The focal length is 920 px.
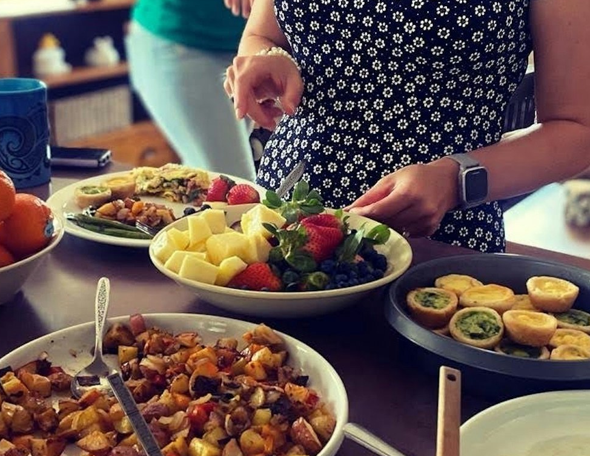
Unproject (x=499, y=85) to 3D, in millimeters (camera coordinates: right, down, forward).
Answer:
(336, -235, 1550)

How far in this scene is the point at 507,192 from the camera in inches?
57.2

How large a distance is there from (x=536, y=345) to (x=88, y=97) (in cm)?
367

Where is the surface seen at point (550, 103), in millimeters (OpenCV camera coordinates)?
(400, -195, 1482)

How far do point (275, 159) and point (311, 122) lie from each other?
0.39ft

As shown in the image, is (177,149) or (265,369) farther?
(177,149)

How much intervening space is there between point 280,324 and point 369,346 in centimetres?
12

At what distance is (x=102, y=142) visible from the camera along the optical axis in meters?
4.42

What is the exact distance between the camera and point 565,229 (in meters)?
3.08

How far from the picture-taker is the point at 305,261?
1.12 metres

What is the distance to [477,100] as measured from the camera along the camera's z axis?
5.06 feet

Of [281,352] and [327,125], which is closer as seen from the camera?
[281,352]

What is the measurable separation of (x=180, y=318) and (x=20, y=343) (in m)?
0.19

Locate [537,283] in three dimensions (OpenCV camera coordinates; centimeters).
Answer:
(29, 7, 114)

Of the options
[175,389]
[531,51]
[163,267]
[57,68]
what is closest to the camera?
[175,389]

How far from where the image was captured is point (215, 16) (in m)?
2.50

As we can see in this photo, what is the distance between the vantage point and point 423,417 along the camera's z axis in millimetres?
920

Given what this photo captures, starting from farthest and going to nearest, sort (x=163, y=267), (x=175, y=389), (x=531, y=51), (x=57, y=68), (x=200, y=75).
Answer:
(x=57, y=68), (x=200, y=75), (x=531, y=51), (x=163, y=267), (x=175, y=389)

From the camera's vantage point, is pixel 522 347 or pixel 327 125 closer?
pixel 522 347

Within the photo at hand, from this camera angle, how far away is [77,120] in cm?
436

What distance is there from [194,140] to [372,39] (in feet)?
3.36

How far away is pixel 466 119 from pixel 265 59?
0.35m

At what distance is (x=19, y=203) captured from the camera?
1143 millimetres
